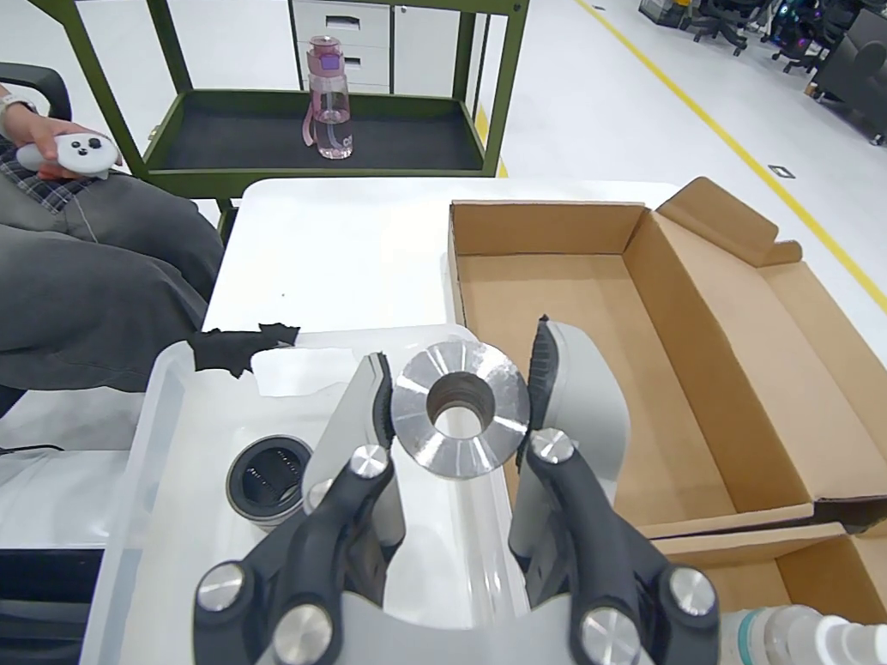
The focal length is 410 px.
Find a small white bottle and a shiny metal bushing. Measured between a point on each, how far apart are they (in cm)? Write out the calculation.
Small white bottle: pixel (781, 647), depth: about 18.1 cm
Shiny metal bushing: pixel (418, 389), depth: about 11.5 cm
Gap in the image plane: about 20.8 cm
Depth gap = 18.1 - 11.5 = 6.6 cm
Straight-line distance = sqrt(gap in the image plane^2 + depth gap^2) = sqrt(20.8^2 + 6.6^2) = 21.8 cm
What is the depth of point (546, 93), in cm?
219.4
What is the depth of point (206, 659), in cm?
6.0
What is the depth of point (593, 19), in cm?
315.7
